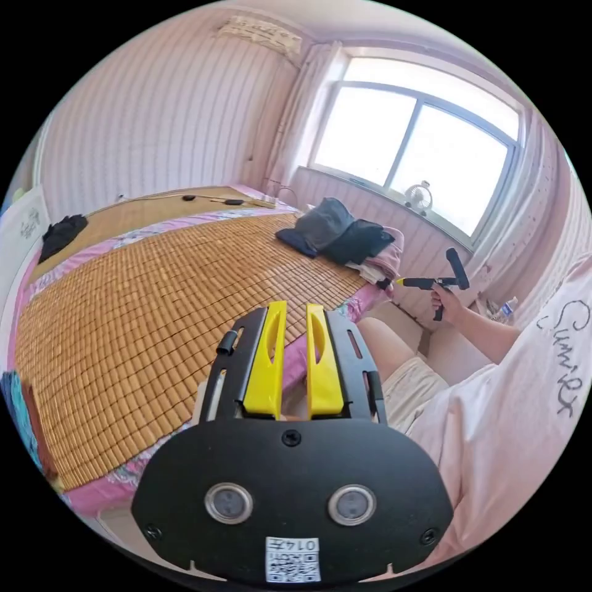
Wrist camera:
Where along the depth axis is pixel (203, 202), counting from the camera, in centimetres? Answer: 110.3cm
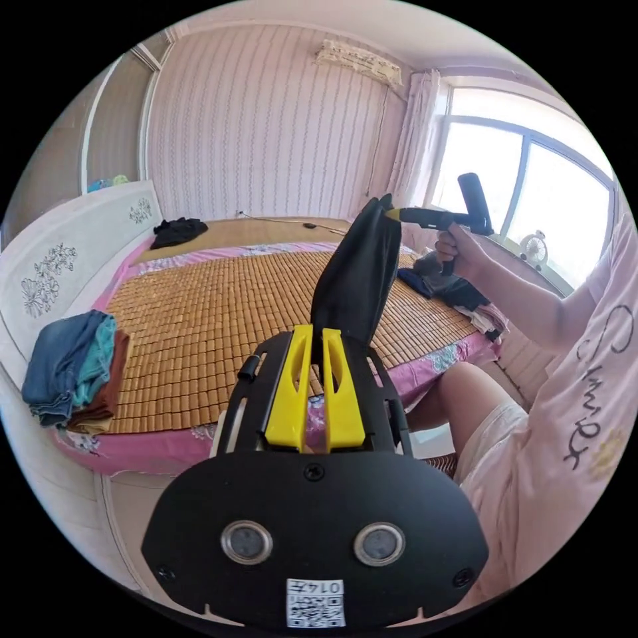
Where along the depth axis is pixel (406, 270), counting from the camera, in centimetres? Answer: 95.5cm
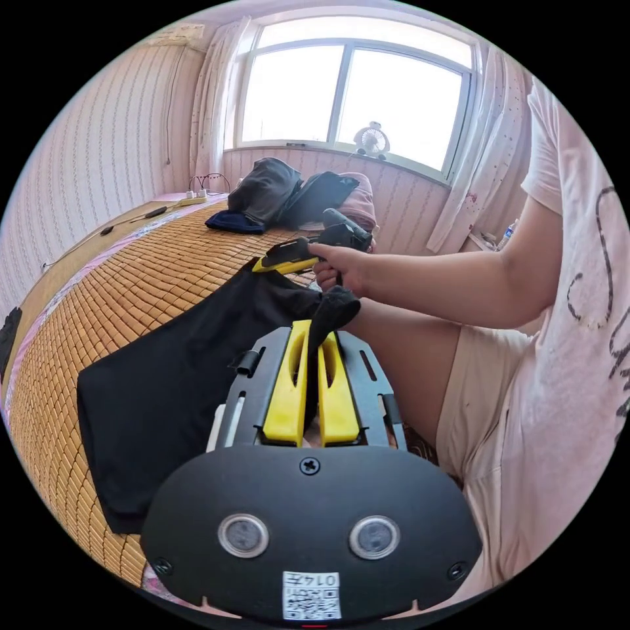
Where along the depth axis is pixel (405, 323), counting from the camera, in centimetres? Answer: 25.6cm
